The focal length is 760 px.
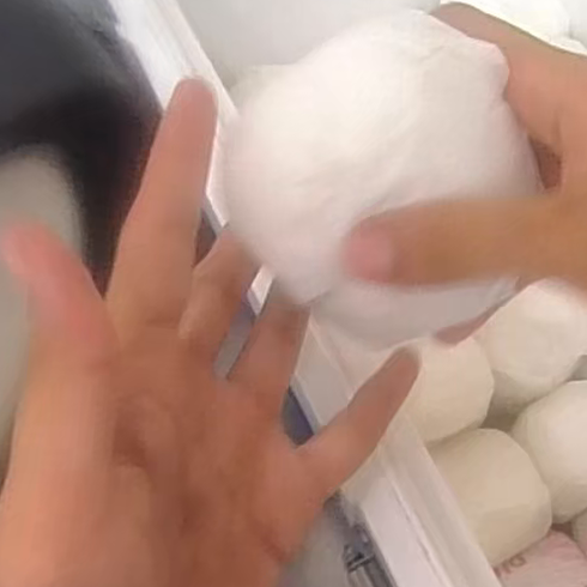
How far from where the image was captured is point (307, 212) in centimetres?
19.5

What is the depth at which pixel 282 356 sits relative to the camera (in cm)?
22.3

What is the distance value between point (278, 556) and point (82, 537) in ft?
0.220

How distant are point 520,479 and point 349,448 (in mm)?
279

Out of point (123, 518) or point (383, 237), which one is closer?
point (123, 518)

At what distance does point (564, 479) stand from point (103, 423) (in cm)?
36.8

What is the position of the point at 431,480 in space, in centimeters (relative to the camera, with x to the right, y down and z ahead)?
(4.6, 6.3, 25.0)

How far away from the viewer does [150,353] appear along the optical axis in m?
0.177

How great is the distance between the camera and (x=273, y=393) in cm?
21.5

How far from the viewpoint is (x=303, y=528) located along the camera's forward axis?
198mm

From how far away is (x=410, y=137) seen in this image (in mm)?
178

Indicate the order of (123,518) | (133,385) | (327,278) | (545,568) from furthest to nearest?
1. (545,568)
2. (327,278)
3. (133,385)
4. (123,518)

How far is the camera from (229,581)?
18.8 cm

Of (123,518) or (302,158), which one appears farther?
(302,158)

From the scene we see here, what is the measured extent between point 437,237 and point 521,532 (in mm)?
321

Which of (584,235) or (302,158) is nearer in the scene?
(584,235)

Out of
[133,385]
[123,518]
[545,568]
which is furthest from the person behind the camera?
[545,568]

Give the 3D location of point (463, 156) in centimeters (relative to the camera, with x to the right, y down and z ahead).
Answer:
(4.1, -3.3, 17.9)

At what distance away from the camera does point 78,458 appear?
0.473 feet

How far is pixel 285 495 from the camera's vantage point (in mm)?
197

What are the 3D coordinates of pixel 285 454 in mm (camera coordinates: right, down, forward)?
(-2, 42, 202)

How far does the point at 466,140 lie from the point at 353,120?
1.08 inches

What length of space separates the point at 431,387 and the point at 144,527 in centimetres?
30.3
